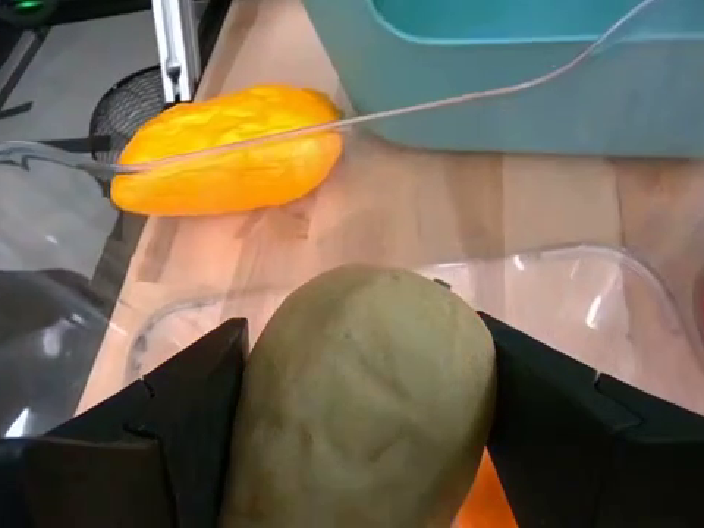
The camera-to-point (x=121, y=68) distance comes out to 70.9 in.
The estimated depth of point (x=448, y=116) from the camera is 8.2 in.
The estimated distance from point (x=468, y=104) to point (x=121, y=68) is 78.4 in.
